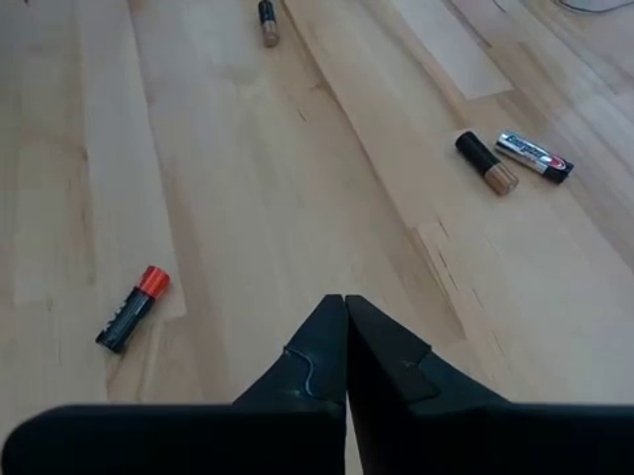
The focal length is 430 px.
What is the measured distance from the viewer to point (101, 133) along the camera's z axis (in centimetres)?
30.1

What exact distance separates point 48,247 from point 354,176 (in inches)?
7.70

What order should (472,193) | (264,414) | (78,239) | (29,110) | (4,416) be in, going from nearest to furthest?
1. (264,414)
2. (4,416)
3. (78,239)
4. (472,193)
5. (29,110)

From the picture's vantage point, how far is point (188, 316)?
0.758ft

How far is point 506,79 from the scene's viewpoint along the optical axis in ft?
1.118

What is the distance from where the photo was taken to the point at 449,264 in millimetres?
253

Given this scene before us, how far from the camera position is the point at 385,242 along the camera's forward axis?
0.851 ft

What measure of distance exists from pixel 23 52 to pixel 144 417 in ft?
1.395

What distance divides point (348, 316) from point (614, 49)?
0.403 meters

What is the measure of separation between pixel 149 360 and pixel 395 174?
0.613 feet

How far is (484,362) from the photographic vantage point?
223 mm

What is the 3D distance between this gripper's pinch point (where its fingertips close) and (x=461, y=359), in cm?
14.0

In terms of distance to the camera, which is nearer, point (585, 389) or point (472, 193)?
point (585, 389)

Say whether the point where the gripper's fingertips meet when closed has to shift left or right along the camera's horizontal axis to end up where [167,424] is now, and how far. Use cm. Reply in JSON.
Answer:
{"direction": "left", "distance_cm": 1.8}

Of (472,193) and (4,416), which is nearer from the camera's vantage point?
(4,416)

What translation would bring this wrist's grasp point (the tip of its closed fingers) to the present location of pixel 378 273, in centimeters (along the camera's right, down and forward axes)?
(2.9, 0.2, 13.9)

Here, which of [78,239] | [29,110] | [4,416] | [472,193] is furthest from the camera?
[29,110]

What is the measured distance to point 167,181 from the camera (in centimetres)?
27.9

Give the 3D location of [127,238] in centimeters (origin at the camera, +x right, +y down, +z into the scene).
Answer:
(-11.5, 0.0, 25.6)

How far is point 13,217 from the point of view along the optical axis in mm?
261

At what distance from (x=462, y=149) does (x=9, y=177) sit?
1.000 ft

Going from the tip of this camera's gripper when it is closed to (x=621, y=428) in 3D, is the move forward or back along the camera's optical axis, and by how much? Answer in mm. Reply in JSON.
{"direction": "back", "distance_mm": 73}

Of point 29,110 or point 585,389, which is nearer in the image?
point 585,389

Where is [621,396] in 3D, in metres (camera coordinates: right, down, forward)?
(0.150, 0.079, 0.217)

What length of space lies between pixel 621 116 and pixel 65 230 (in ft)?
1.288

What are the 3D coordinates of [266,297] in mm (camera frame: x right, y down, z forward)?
(-29, 33, 238)

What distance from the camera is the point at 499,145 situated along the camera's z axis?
0.296 m
